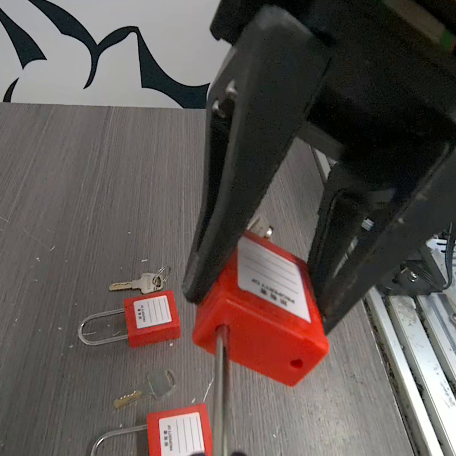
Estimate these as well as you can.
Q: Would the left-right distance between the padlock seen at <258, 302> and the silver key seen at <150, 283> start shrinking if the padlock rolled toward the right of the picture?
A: No
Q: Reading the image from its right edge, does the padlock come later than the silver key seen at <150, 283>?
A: No
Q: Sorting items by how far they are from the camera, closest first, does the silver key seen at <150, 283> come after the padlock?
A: Yes
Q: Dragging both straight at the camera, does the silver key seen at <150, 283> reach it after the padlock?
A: Yes
